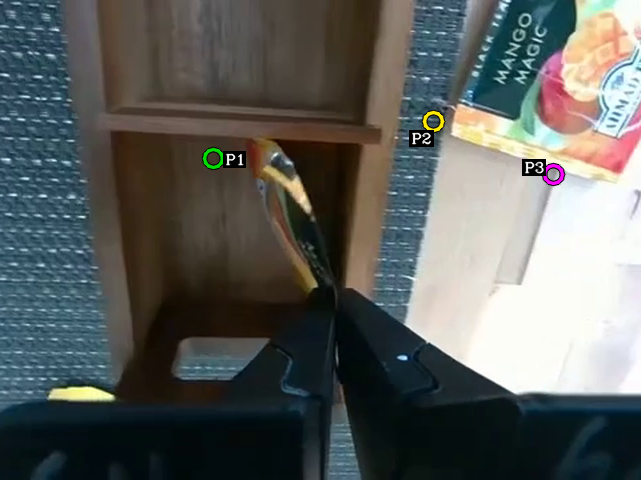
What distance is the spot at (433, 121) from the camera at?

161 millimeters.

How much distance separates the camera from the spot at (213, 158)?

150 millimeters.

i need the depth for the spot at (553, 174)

176 millimeters.

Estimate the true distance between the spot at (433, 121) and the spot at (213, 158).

81 millimeters.

